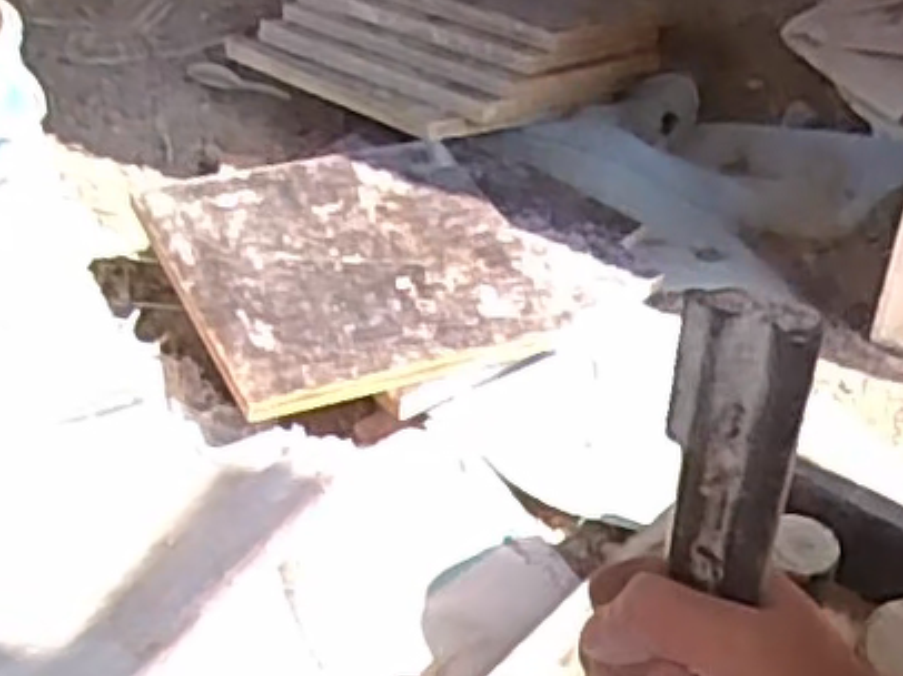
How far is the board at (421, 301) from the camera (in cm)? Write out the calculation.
Endpoints: (186, 318), (633, 229)
True size ≈ 33.2 cm
Size in pixels = √((633 − 186)² + (318 − 229)²) = 456 px
Focal length ≈ 1280 px
Distance from the camera = focal length × true size / size in pixels = 1280 × 33.2 / 456 = 93.2 cm
